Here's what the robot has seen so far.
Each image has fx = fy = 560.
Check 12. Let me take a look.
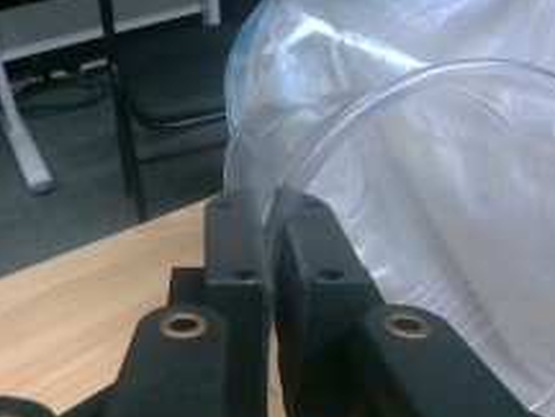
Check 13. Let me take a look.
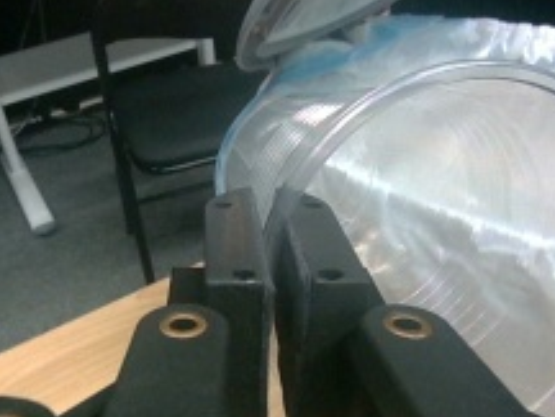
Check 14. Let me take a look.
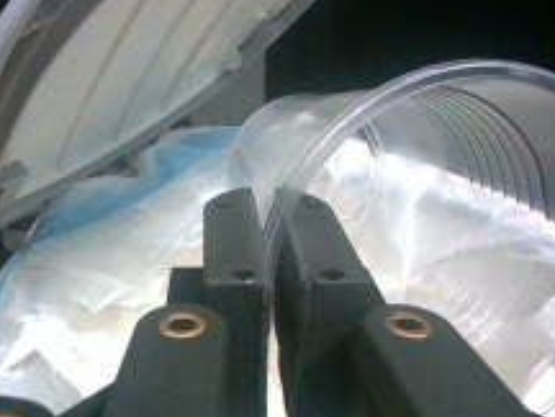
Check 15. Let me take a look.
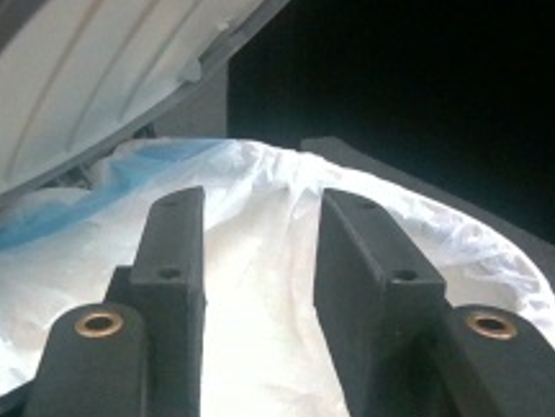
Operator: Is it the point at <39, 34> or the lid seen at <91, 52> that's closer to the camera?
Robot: point at <39, 34>
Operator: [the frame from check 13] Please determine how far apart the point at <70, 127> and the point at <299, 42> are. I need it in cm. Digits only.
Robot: 194.0
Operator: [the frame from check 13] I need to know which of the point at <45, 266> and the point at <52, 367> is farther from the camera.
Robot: point at <45, 266>
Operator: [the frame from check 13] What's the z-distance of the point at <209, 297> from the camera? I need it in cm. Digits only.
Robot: 8.1
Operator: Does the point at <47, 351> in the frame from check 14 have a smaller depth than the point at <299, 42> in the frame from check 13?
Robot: Yes
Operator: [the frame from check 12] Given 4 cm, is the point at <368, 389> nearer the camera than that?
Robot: No
